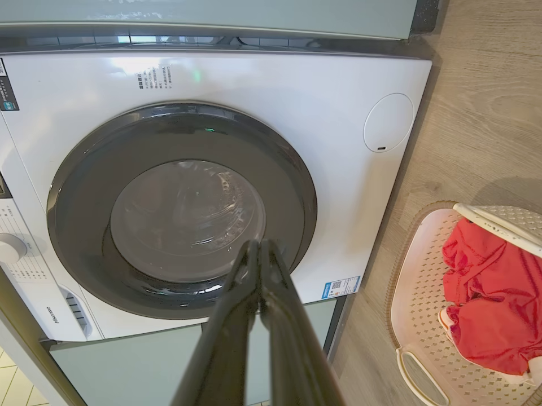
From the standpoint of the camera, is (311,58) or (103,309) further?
(103,309)

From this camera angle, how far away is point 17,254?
18.20 inches

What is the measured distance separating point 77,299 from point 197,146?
43.7 cm

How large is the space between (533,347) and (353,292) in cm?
47.4

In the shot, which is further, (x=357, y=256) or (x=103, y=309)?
(x=357, y=256)

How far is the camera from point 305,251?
2.048 feet

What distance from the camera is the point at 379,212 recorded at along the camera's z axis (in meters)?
0.671

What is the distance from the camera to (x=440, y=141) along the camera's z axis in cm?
55.0

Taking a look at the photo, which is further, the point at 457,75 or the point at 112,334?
the point at 112,334

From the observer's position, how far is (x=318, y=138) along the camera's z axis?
0.521 m

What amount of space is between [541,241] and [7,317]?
2.829ft

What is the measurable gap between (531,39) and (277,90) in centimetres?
36.7

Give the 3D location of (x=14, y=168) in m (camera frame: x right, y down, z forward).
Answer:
(-0.407, -0.054, 0.409)

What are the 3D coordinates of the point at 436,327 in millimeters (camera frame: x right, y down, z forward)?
(296, 223, 507)

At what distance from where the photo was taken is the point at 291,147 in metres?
0.473

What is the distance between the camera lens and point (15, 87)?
361 millimetres

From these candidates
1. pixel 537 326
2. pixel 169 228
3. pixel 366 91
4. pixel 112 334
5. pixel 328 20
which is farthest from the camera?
pixel 112 334

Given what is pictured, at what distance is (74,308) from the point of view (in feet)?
1.882

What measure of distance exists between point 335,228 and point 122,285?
0.474 metres

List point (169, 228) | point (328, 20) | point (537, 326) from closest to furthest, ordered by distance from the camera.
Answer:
point (537, 326) < point (328, 20) < point (169, 228)

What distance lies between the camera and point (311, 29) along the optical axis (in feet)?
1.440

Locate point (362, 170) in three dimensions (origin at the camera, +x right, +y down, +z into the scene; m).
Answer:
(0.189, -0.067, 0.588)

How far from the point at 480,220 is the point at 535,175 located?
0.169 m
